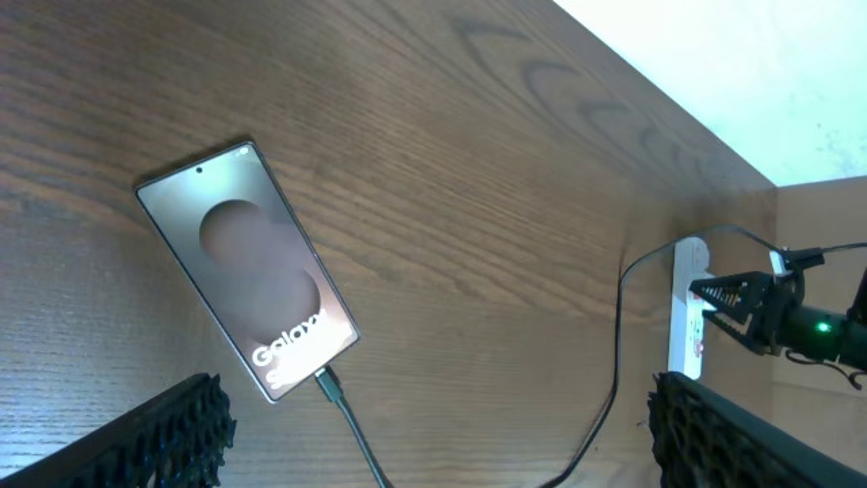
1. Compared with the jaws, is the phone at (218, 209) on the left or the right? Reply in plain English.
My answer: left.
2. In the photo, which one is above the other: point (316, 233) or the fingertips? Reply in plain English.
In the photo, point (316, 233) is above the fingertips.
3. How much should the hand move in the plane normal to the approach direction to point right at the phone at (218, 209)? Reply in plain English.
It's 0.139 meters left and 0.031 meters down.
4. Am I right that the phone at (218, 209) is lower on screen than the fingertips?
No.
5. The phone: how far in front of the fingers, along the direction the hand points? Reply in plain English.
That'd be 0.191 meters.
